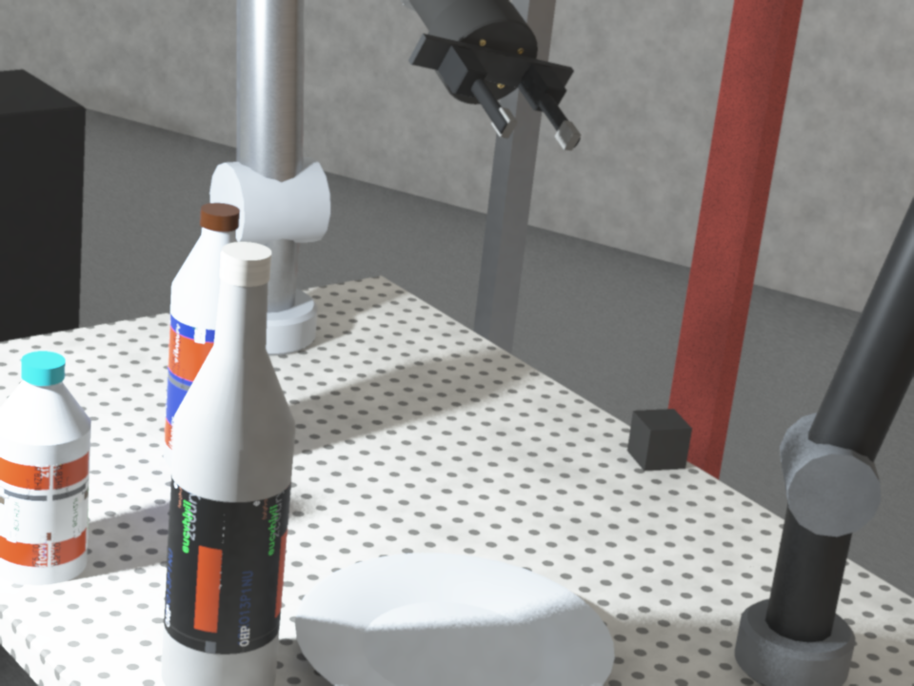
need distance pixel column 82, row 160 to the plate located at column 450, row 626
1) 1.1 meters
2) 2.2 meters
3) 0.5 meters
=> 2) 2.2 meters
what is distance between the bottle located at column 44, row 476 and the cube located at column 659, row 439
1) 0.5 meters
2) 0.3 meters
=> 1) 0.5 meters
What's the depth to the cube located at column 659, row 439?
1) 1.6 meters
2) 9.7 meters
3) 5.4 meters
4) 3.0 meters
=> 1) 1.6 meters
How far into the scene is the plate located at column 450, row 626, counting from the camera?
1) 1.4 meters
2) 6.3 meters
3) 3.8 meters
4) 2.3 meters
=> 1) 1.4 meters
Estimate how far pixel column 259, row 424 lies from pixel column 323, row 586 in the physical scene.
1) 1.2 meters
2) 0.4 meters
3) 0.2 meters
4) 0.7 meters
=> 3) 0.2 meters
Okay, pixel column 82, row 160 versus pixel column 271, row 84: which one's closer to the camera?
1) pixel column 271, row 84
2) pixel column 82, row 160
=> 1) pixel column 271, row 84
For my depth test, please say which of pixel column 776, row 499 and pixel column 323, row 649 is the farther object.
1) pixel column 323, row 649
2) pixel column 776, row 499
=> 2) pixel column 776, row 499
